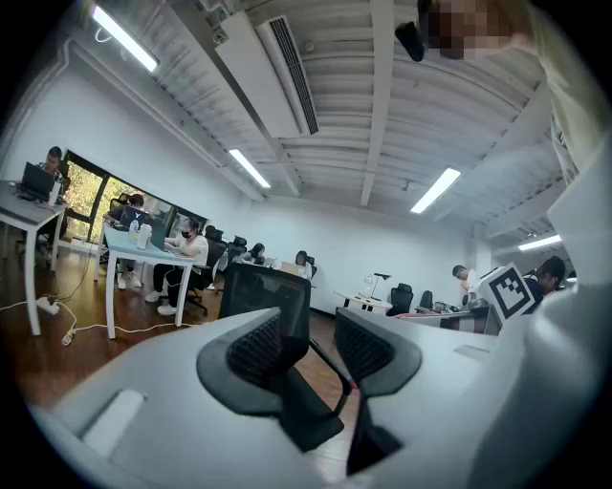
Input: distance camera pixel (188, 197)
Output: Around 2.51 metres
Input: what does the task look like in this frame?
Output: No clear manipulation task is visible; the gripper looks empty while people sit at desks in the background.
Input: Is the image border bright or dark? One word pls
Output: Dark
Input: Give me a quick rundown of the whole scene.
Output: Wide fisheye view of an open office with white walls, a ribbed ceiling and a wooden floor. Several people are sitting at desks, with office chairs around the room and windows on the left. Two dark, textured gripper fingers are in the foreground, and a black-and-white square marker is on the right.
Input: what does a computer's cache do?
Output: It keeps frequently used data in fast storage so it can be accessed more quickly.
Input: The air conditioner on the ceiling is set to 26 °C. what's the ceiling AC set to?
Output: 26 °C
